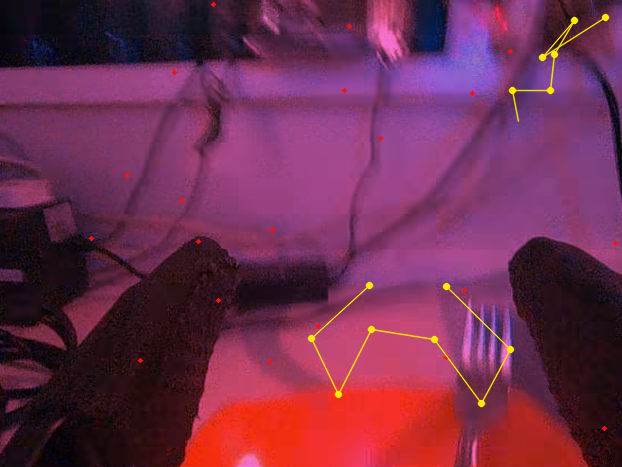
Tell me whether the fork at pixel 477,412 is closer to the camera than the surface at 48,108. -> yes
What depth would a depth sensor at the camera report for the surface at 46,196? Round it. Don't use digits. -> forty-seven centimetres
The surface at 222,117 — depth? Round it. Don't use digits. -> forty-eight centimetres
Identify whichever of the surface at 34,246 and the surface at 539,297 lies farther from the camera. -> the surface at 34,246
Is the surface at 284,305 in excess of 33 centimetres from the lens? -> yes
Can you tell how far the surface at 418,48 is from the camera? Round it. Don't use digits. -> forty-seven centimetres
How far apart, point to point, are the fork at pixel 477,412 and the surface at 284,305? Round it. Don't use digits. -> twenty-seven centimetres
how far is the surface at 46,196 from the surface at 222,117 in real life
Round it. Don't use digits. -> nineteen centimetres
